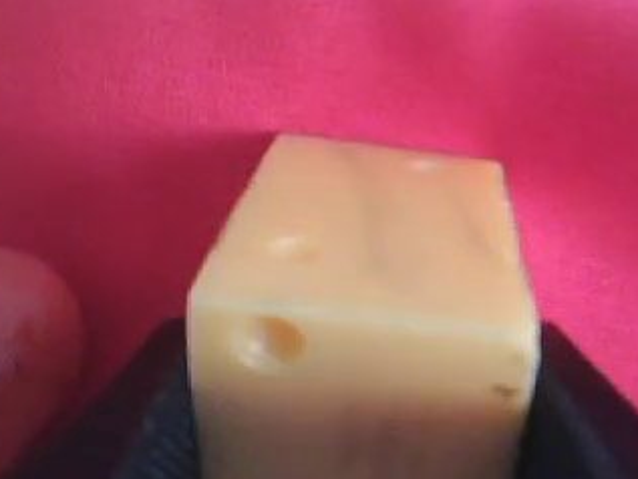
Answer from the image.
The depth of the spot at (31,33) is 13.9 cm.
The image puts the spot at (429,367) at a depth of 9.4 cm.
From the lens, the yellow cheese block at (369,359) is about 9.5 cm away.
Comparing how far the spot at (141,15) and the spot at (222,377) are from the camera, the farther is the spot at (141,15).
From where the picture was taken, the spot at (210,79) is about 13.7 cm away.
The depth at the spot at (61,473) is 8.6 cm.
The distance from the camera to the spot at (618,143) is 13.2 cm.
